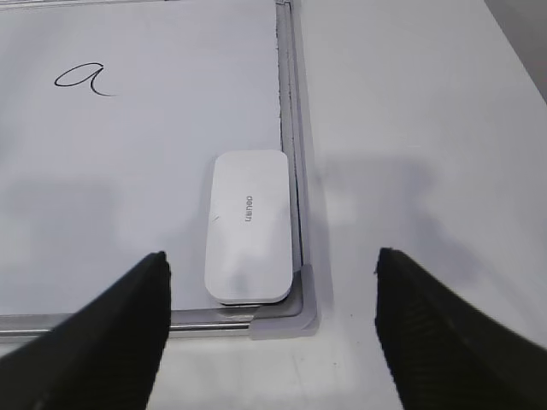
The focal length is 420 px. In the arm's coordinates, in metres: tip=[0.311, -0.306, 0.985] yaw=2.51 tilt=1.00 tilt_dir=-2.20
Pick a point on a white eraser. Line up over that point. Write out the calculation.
White eraser: at (249, 224)
Spot straight below the gripper: (267, 381)
Gap right in the picture ≈ -0.013 m
Gap up in the picture ≈ 0.102 m
Picture right, in the arm's axes = (cos(yaw), sin(yaw)) = (cos(2.51), sin(2.51)) = (-0.807, 0.590)
Picture up, in the arm's axes = (-sin(yaw), cos(yaw)) = (-0.590, -0.807)
Move = gap right · picture right + gap up · picture up = -0.013 · (-0.807, 0.590) + 0.102 · (-0.590, -0.807) = (-0.050, -0.090) m
Target = tip + move = (0.311, -0.306) + (-0.050, -0.090) = (0.261, -0.396) m
Length of the move = √((-0.050)² + (-0.090)²) = 0.103 m
Lined up to begin with (within 0.02 m)? 0.103 ≥ 0.02, so no
